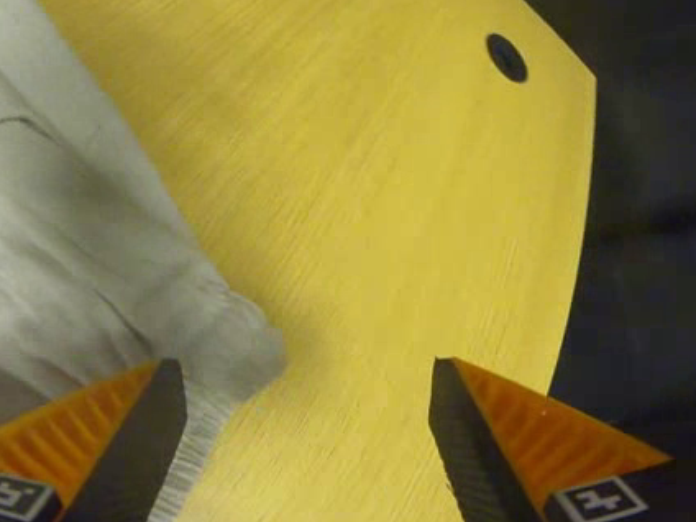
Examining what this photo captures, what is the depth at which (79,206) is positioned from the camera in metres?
0.189

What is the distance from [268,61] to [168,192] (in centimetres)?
11.9

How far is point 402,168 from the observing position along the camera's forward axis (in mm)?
321

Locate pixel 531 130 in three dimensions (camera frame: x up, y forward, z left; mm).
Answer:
(122, 428, -162)

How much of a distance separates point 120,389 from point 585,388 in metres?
0.552

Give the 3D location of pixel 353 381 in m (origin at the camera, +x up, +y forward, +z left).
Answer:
(-0.069, 0.259, -0.004)

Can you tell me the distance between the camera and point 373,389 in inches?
10.40

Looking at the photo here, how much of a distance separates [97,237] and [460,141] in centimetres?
26.3

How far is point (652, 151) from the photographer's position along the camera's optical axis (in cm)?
55.6

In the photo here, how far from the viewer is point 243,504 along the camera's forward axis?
21.0cm

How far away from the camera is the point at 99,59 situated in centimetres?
22.0

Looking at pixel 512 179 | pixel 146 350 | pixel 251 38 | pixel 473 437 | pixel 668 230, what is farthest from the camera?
pixel 668 230

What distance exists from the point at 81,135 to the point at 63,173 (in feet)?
0.086

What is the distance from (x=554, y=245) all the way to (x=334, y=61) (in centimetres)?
23.4

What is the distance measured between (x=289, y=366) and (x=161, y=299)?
0.230 ft

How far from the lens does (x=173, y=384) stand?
15.0 cm

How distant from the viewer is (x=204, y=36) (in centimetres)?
26.0

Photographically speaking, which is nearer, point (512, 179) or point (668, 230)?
point (512, 179)

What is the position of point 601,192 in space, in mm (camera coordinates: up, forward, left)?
(82, 611, -322)

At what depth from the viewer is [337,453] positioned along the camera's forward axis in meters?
0.241

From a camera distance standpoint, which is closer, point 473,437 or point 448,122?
point 473,437

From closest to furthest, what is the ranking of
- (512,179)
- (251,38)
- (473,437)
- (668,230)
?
(473,437)
(251,38)
(512,179)
(668,230)

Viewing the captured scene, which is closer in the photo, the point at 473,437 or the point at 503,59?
the point at 473,437
